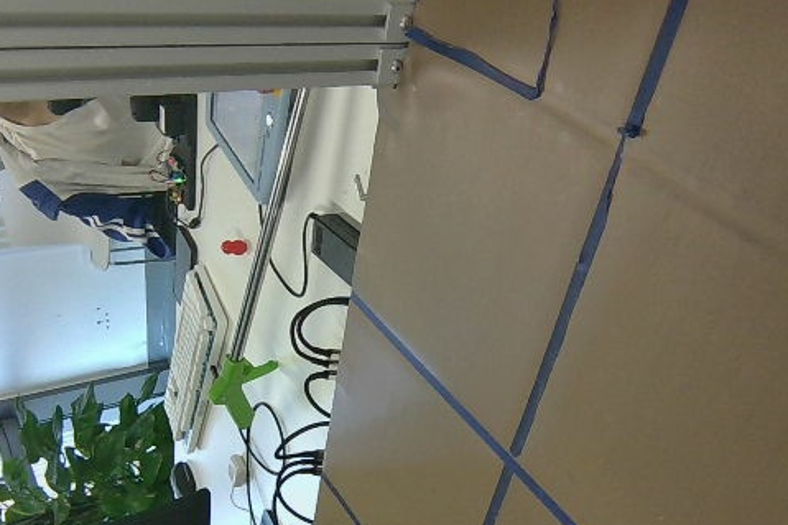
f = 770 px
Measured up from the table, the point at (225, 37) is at 0.15 metres.
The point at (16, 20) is 0.27 metres above the table.
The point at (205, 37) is 0.16 metres above the table.
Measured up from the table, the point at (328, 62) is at 0.07 metres.
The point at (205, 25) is 0.16 metres above the table.
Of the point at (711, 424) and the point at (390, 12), the point at (390, 12) is higher.
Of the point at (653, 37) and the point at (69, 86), the point at (69, 86) is higher.
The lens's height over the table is 0.36 metres.
